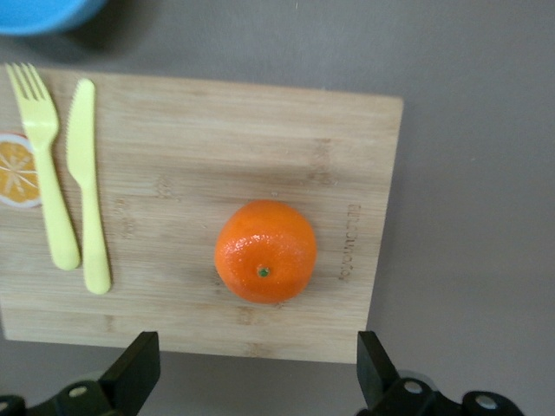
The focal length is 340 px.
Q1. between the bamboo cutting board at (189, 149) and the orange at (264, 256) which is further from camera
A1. the bamboo cutting board

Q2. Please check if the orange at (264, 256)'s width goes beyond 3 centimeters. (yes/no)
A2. yes

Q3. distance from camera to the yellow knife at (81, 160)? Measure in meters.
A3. 0.257 meters

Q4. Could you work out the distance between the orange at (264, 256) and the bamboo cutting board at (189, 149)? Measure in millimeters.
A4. 104 millimeters

